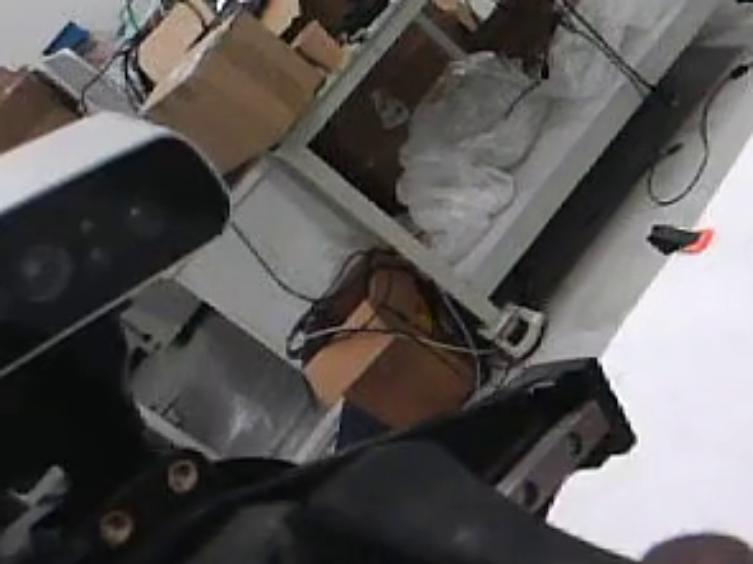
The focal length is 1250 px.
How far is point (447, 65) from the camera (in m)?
2.53
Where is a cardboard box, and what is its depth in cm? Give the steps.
Pixel: (238, 90)
Edges: (187, 57), (283, 133)
Size in pixels = √((283 - 187)² + (133 - 57)²) = 122 px
Real size ≈ 20.3 cm
Depth = focal length × real size / size in pixels = 1250 × 20.3 / 122 = 208.0 cm
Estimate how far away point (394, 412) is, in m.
2.37
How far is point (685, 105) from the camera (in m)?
2.43
